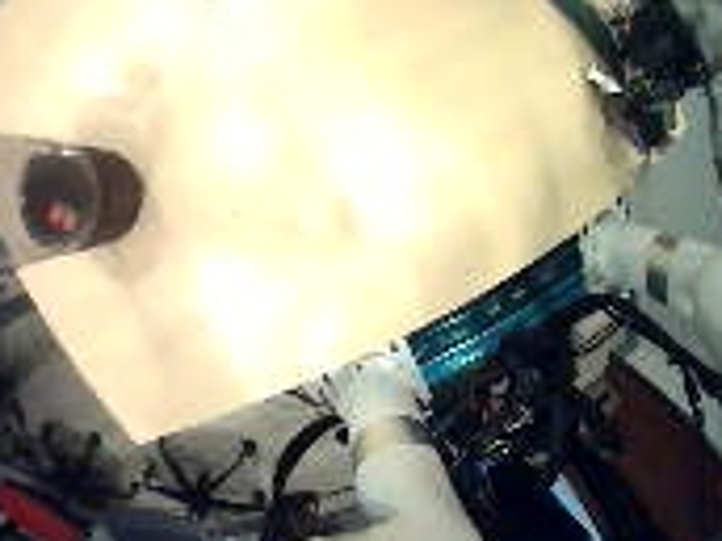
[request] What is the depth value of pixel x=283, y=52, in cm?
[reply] 30.4 centimetres
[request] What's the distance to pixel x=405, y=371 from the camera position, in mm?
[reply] 462 millimetres
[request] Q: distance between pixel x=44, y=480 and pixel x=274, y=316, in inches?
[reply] 86.8 inches
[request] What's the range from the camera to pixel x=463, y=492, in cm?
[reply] 63.6 centimetres
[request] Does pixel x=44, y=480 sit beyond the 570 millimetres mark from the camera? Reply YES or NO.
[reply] YES
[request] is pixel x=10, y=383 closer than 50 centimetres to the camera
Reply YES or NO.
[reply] NO
